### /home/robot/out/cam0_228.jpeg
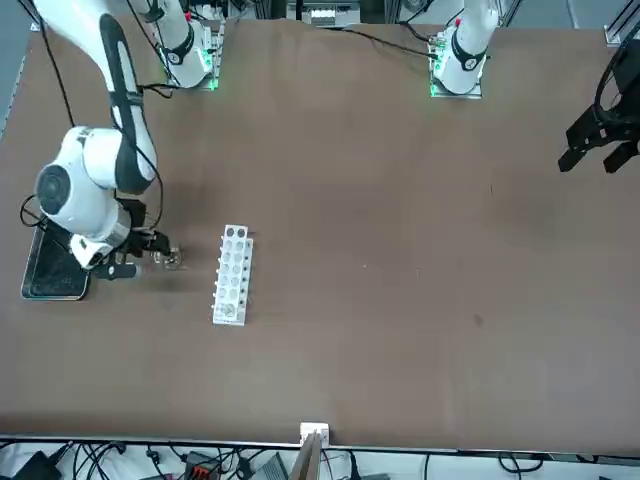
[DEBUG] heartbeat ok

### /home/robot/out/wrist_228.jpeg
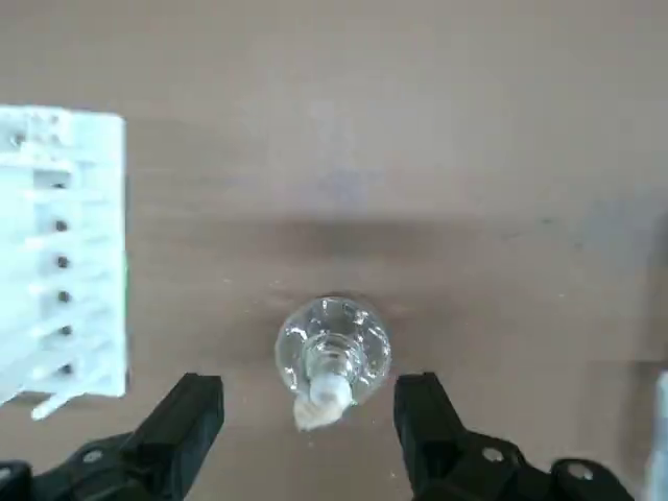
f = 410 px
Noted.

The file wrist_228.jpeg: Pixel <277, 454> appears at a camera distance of 33.3 centimetres.
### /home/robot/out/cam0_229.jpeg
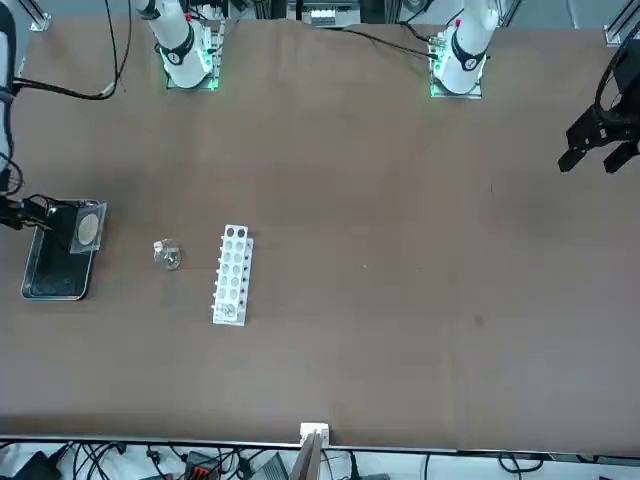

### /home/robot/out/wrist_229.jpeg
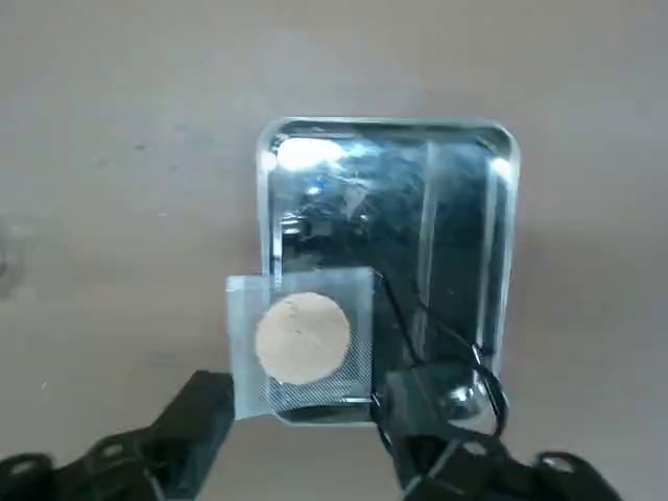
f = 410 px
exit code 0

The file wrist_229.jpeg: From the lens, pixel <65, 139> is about 32.8 centimetres away.
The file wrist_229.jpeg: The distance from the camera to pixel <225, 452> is 38.5 centimetres.
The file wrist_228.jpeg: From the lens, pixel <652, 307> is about 30.1 centimetres away.
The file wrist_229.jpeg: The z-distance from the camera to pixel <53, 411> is 37.2 centimetres.
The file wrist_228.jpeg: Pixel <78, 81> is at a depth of 28.7 centimetres.
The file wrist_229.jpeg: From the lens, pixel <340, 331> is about 35.4 centimetres away.
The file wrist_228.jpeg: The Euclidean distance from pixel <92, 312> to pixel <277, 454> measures 18.7 centimetres.
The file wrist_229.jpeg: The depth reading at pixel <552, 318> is 36.5 centimetres.
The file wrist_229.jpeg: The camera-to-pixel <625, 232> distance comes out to 35.2 centimetres.
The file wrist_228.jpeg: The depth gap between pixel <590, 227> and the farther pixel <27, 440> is 4.6 centimetres.
